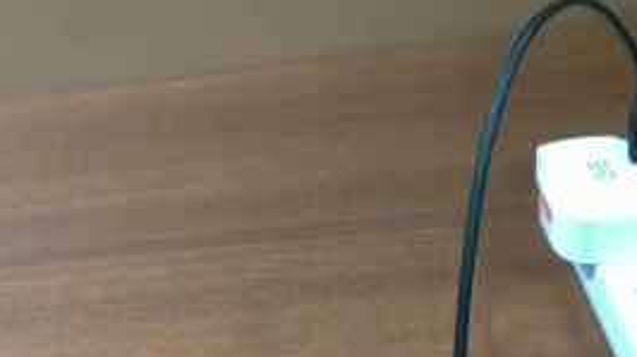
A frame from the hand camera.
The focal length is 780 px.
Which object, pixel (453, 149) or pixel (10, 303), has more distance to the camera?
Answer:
Pixel (453, 149).
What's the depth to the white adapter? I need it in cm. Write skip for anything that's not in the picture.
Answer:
34.0cm.
